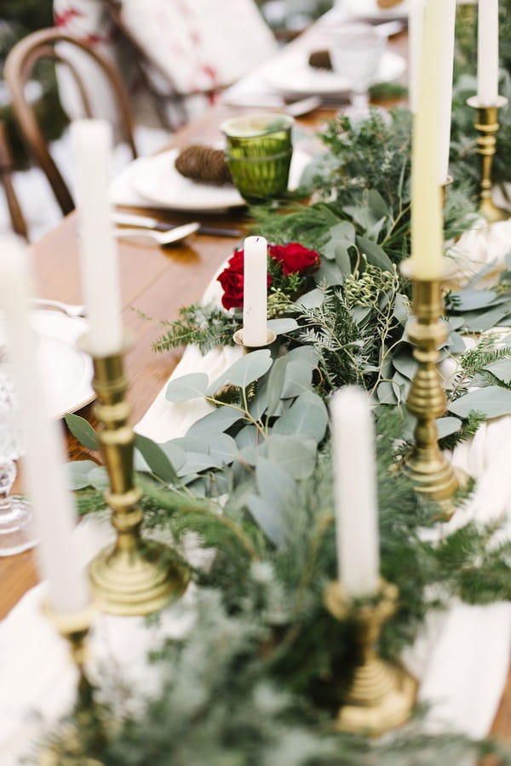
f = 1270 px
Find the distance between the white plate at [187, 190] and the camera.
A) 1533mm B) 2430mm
A
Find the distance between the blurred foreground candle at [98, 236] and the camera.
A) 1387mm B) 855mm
B
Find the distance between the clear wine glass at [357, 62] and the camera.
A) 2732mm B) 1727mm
B
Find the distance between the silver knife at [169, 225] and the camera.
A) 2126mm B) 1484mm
B
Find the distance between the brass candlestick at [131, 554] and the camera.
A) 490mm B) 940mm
B
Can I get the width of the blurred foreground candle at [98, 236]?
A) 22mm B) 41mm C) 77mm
A
